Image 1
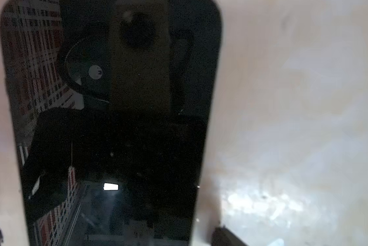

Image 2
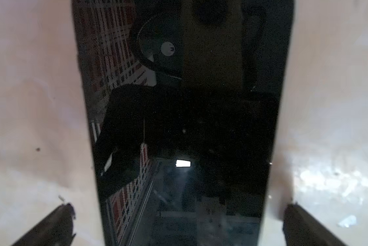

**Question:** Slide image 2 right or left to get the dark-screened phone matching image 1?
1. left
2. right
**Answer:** 1

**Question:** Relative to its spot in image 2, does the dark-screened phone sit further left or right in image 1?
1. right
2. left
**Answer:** 2

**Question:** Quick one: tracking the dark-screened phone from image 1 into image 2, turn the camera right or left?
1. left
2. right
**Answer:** 2

